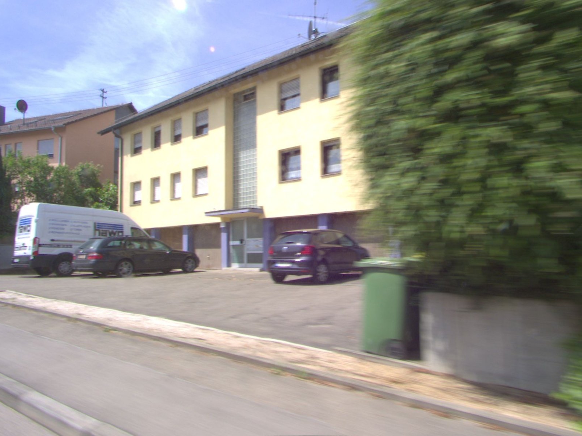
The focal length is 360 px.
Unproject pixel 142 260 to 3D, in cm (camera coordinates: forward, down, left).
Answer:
(1373, 154, 561)

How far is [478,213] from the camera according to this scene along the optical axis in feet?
8.50

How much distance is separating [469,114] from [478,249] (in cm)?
100

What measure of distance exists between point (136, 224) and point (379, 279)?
15.0 meters

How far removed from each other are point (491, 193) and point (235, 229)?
48.4ft

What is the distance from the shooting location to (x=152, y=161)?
65.4 ft

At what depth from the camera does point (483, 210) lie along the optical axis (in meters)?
2.57

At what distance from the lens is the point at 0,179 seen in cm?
1689

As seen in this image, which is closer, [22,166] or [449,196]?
[449,196]

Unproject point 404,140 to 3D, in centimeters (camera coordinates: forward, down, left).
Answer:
(261, -55, -84)

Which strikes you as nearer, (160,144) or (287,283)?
(287,283)

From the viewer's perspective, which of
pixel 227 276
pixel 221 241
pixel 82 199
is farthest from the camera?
pixel 82 199

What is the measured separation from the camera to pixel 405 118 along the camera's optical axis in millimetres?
2843

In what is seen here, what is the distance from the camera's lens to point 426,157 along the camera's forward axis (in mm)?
2754

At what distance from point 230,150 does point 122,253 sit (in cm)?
639

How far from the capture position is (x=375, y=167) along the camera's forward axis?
314 cm

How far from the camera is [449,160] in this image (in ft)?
8.54

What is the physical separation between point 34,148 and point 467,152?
3053 centimetres

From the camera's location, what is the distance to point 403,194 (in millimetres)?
2883

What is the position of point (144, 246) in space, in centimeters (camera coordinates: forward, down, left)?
(1409, 106, 567)

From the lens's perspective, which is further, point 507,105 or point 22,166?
point 22,166

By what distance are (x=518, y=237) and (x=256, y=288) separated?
6982 mm

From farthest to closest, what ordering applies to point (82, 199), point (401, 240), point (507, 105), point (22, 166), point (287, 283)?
point (82, 199) > point (22, 166) > point (287, 283) > point (401, 240) > point (507, 105)
